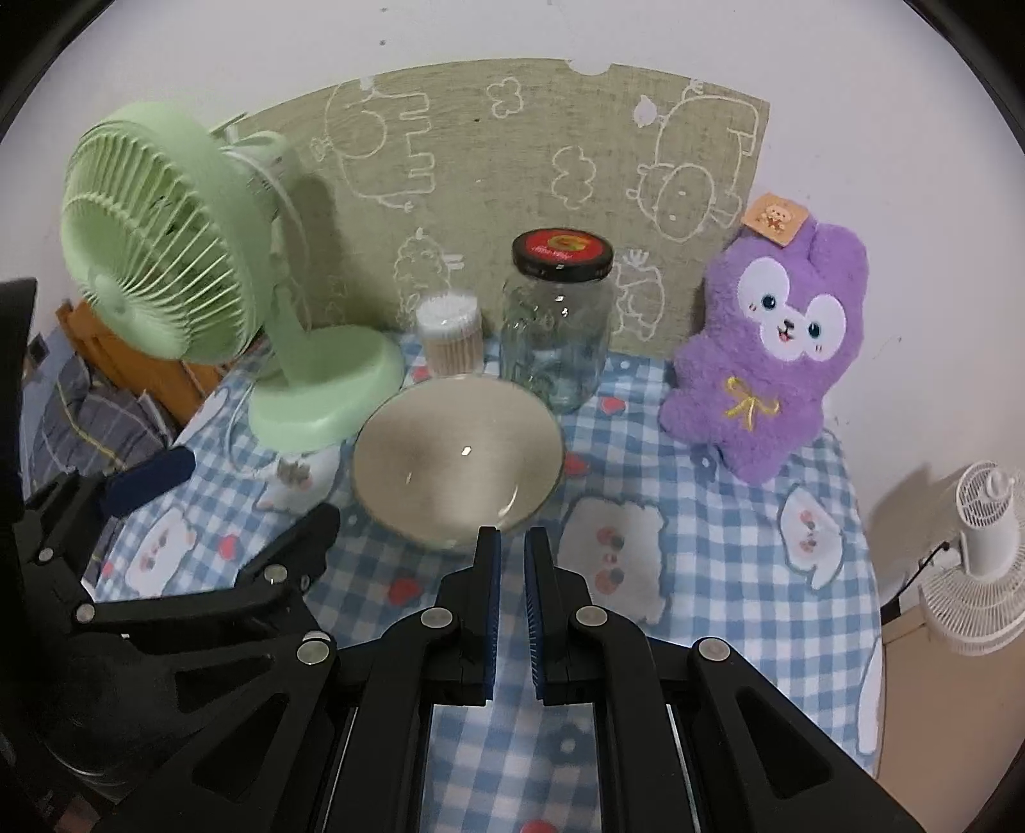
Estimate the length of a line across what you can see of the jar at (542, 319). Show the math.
Physical size ≈ 8.0 cm
Edges: (502, 316), (609, 324)
Size in the image = √((609 − 502)² + (324 − 316)²) = 107 px
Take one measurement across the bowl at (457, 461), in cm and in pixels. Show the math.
Physical size ≈ 12.6 cm
Edges: (359, 501), (554, 418)
Size in the image = √((554 − 359)² + (501 − 418)²) = 212 px
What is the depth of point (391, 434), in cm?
25.3
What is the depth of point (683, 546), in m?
0.25
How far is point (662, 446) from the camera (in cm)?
31.0
